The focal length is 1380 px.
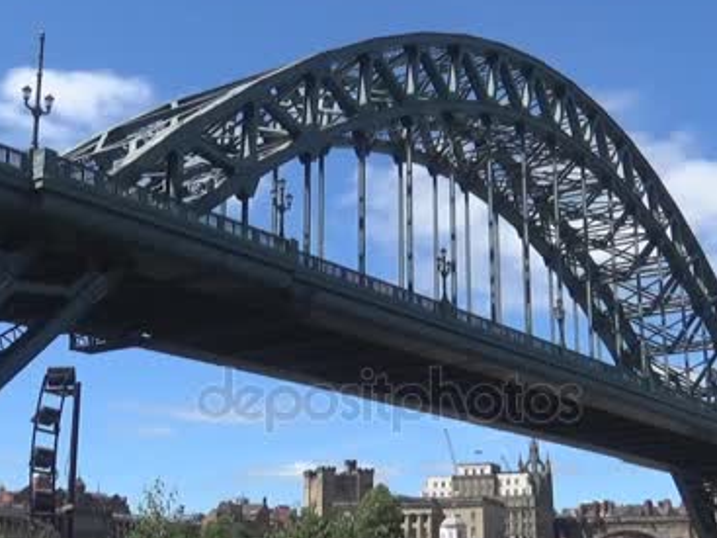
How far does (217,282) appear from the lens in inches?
2125

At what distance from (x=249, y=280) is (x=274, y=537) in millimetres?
22807

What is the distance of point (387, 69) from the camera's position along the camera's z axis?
70675 millimetres

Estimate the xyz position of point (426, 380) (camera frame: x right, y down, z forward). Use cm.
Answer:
(371, 604, 7484)

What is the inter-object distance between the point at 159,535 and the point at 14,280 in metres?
9.54

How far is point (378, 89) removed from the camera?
2832 inches

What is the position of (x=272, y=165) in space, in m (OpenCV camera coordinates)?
(-3.70, -4.46, 59.63)

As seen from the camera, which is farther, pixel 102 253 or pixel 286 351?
pixel 286 351

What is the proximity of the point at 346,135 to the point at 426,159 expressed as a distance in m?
12.4

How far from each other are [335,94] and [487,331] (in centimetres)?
1433

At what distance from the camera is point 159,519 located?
44.8 metres

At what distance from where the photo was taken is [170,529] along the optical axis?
45155 millimetres

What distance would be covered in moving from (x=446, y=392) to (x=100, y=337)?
25.5 m

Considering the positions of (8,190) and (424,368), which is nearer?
(8,190)

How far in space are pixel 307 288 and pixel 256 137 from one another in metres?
6.97

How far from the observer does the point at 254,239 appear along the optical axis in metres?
54.4

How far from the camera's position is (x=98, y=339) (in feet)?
194

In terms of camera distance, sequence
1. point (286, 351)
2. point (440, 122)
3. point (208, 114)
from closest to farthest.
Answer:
point (208, 114) < point (286, 351) < point (440, 122)

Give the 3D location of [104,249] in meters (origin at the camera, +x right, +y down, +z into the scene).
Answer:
(-8.87, -0.68, 48.43)

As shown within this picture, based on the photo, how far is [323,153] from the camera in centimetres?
6534

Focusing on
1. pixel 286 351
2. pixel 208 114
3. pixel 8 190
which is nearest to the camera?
pixel 8 190

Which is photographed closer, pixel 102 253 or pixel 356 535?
pixel 102 253

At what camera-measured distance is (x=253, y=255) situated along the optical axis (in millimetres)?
53701
